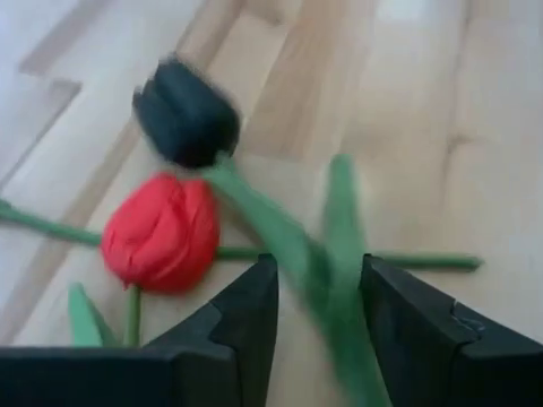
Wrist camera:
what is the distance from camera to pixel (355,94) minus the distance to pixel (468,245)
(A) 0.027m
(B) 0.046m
(B) 0.046m
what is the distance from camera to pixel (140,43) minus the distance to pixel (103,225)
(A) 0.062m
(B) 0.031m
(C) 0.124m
(A) 0.062m
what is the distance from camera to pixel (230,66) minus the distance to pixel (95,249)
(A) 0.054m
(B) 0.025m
(A) 0.054m
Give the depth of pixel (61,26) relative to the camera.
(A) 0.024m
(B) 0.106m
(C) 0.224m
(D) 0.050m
(C) 0.224m
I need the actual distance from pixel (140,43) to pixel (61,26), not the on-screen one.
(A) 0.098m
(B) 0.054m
(B) 0.054m
